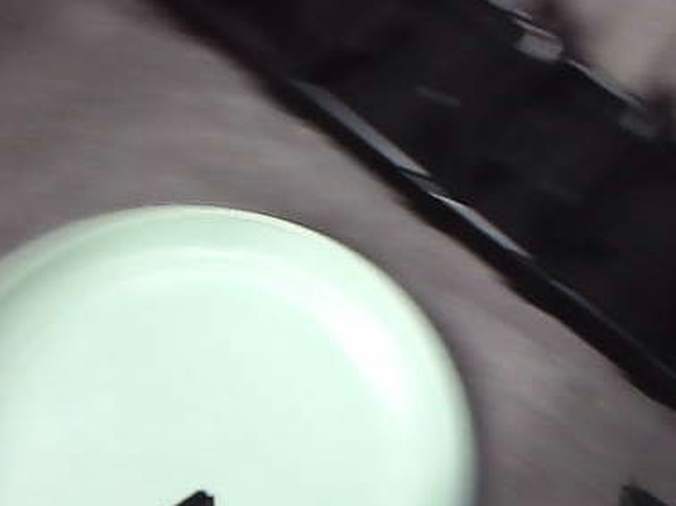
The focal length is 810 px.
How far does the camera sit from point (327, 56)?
0.39 metres

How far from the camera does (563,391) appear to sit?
35.6cm

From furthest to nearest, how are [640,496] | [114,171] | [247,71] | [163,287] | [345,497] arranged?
1. [247,71]
2. [114,171]
3. [163,287]
4. [345,497]
5. [640,496]

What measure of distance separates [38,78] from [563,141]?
0.24 metres

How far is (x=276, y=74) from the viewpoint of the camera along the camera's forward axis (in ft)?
1.27

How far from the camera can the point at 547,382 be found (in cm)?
35.7

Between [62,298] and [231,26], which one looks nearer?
[62,298]

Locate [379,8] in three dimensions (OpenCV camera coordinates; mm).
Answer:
(21, -118, 406)

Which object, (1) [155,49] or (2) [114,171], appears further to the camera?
(1) [155,49]

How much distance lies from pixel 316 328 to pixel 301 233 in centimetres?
4.1

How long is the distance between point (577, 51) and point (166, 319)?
249mm

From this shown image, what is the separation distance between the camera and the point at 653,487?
0.34 meters

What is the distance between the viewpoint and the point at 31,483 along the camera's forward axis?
0.31 meters

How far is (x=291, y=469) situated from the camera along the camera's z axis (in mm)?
326

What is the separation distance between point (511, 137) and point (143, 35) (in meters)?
0.18

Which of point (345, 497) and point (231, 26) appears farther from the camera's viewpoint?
point (231, 26)

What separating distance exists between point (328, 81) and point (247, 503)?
0.19 metres

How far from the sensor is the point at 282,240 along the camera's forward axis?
34.5 cm

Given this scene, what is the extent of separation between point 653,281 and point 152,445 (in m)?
0.23

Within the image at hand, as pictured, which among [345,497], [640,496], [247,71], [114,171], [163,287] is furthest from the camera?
[247,71]

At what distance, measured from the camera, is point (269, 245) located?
0.35 metres

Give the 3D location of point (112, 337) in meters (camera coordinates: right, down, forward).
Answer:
(-0.091, 0.035, 0.339)

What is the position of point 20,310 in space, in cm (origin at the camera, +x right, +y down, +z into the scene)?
(-12.3, 2.3, 33.0)
